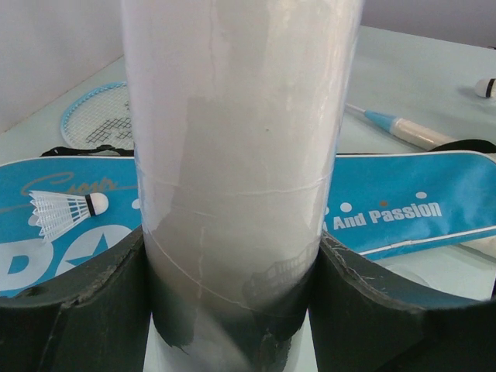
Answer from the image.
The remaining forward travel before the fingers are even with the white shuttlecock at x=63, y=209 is 137 mm.
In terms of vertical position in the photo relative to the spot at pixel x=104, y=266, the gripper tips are further up.
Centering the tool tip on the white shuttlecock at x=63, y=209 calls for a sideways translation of 194 mm to the left.
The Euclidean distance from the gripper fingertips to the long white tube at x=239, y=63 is 93 mm.
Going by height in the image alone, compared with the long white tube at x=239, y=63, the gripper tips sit lower.
